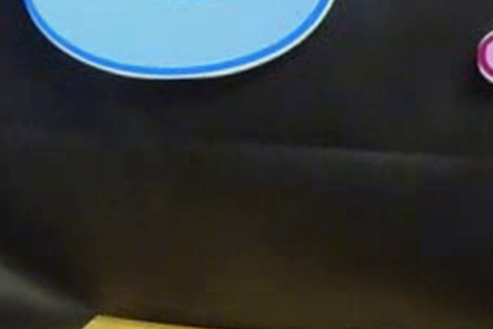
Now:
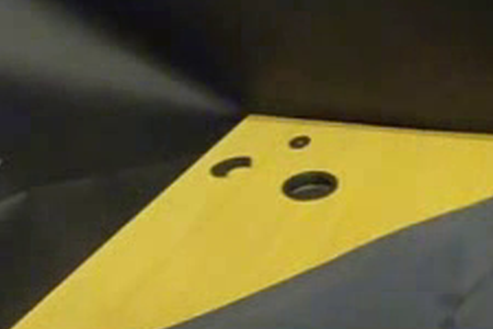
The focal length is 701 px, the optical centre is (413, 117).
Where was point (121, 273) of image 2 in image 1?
out of view
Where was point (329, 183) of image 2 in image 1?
out of view
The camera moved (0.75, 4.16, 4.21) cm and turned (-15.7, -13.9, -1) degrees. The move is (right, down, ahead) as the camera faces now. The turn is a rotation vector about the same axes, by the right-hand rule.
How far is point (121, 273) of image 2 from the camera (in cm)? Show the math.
Match in image 1: out of view, so can't triangulate
Depth ≈ 55.4 cm
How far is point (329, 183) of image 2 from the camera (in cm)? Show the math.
Match in image 1: out of view, so can't triangulate
Depth ≈ 68.3 cm
